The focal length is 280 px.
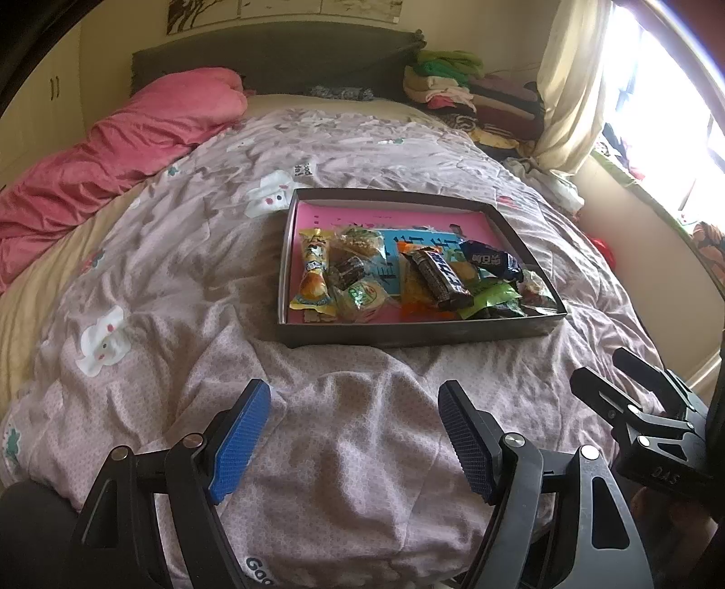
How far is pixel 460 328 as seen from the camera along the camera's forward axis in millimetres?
232

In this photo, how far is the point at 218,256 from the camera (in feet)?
0.915

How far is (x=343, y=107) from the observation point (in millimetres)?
1128

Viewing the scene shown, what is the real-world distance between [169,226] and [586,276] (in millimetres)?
642

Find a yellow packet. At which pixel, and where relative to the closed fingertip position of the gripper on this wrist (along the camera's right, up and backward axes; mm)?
(315, 272), offset (-37, 69, -120)

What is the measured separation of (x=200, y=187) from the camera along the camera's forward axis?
1.279 ft

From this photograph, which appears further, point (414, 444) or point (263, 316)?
point (263, 316)

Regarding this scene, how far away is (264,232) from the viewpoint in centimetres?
31.1

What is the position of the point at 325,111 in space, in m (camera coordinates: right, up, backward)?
(-0.108, 0.688, -0.786)

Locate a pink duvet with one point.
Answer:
[113,150]

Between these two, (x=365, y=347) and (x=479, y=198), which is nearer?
(x=365, y=347)

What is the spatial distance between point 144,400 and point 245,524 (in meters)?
0.127

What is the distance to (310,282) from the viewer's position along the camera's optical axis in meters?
0.243

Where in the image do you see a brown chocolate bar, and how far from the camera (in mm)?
(437, 277), 240 mm

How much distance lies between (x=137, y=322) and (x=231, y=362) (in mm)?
124

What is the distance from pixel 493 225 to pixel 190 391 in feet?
1.404

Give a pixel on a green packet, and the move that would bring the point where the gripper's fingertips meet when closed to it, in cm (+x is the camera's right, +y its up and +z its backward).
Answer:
[496,295], offset (13.7, 5.0, -11.9)

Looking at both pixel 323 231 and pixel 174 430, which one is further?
pixel 323 231

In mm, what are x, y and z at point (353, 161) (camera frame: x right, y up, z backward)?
(-7, 304, -517)

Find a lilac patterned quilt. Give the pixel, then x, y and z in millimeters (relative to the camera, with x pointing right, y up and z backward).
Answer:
(181, 272), at (-196, 43, -268)

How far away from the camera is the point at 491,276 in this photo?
0.270 metres

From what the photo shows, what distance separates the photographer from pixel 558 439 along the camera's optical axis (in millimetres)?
190

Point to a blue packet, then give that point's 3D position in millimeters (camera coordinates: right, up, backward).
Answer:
(490,263), at (135, 48, -260)
